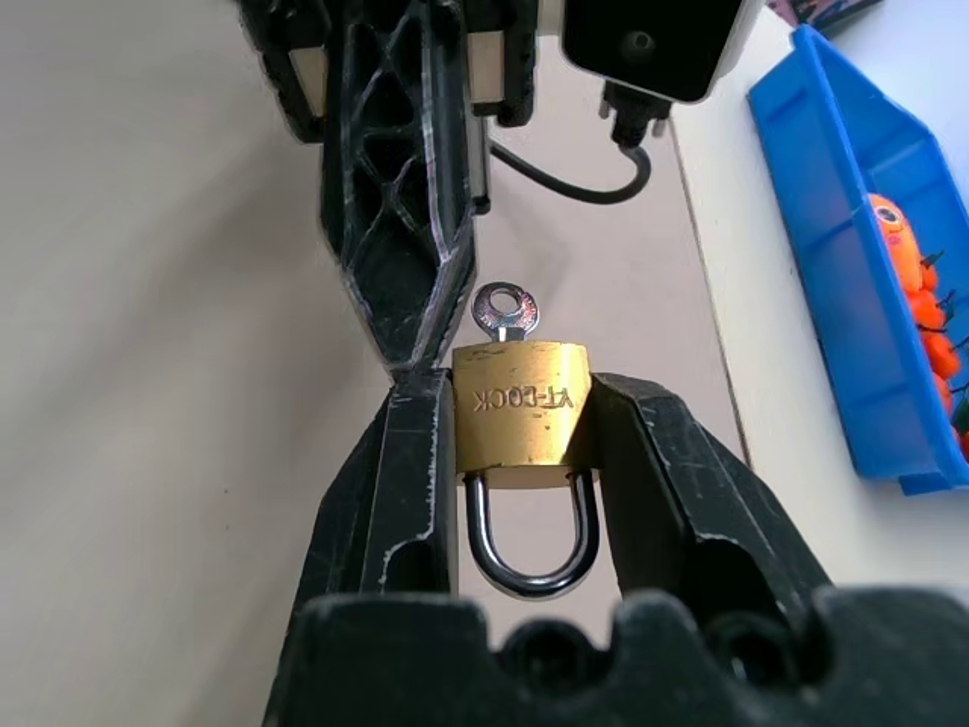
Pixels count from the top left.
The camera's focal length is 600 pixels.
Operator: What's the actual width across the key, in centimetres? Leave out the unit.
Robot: 1.3
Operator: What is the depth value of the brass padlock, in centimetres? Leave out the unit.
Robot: 10.0
